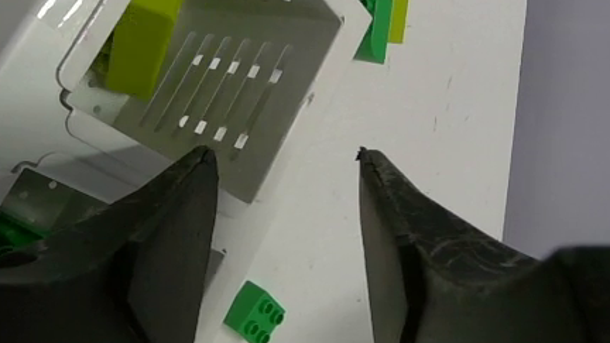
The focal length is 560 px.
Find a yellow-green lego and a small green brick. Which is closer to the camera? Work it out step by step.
Yellow-green lego: pixel (143, 30), depth: about 21.7 cm
Small green brick: pixel (253, 315), depth: about 36.3 cm
Comparison: 21.7 < 36.3
Closer to the camera: yellow-green lego
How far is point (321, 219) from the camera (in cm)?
42.7
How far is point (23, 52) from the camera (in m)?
0.13
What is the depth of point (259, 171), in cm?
19.0
